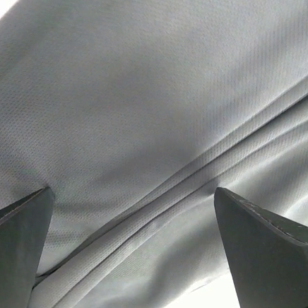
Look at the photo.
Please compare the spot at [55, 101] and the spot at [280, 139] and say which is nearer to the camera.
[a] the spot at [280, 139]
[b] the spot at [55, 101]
b
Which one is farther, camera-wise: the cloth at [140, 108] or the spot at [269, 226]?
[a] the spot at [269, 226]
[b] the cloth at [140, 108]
b
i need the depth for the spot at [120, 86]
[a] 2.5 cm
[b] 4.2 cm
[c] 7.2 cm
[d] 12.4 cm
d
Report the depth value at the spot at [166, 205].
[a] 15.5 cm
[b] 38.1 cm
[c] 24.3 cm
a
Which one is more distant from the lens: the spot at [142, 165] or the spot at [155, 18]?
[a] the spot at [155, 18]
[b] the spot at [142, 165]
b
